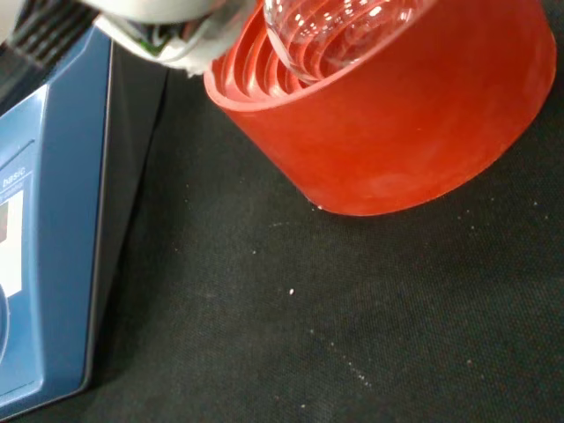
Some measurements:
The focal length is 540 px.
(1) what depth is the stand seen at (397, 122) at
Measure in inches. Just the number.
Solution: 5.2
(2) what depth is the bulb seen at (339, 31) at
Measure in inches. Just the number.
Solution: 6.0
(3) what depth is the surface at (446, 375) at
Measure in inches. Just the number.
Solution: 4.7
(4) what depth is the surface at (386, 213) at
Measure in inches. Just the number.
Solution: 6.2
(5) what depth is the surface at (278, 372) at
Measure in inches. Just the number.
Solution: 5.7
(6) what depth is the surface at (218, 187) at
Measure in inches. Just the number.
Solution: 8.6
